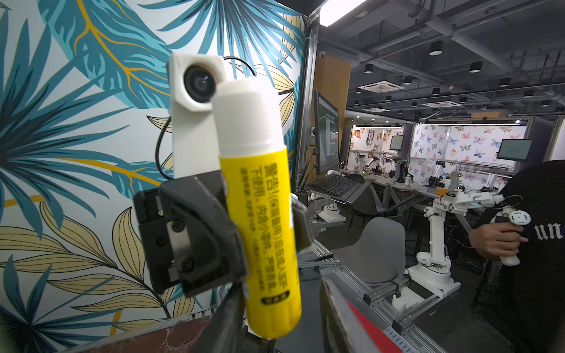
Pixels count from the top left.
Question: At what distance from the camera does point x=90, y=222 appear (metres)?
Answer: It's 0.519 metres away.

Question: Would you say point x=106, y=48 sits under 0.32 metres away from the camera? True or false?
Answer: false

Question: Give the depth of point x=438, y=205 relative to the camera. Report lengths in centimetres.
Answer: Point x=438, y=205 sits about 75.8 centimetres away.

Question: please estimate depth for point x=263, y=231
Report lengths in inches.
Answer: The camera is 2.6 inches from point x=263, y=231.

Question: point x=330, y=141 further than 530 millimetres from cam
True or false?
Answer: true

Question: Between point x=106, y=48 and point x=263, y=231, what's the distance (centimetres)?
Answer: The distance is about 64.4 centimetres.

